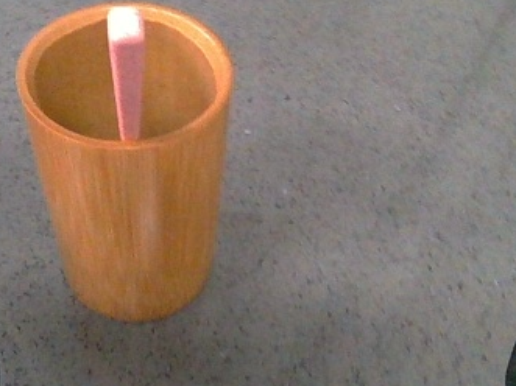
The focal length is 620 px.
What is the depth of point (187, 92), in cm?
26.5
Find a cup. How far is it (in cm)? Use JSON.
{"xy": [134, 204], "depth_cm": 22.8}
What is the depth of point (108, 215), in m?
0.234
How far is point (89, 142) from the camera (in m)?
0.205
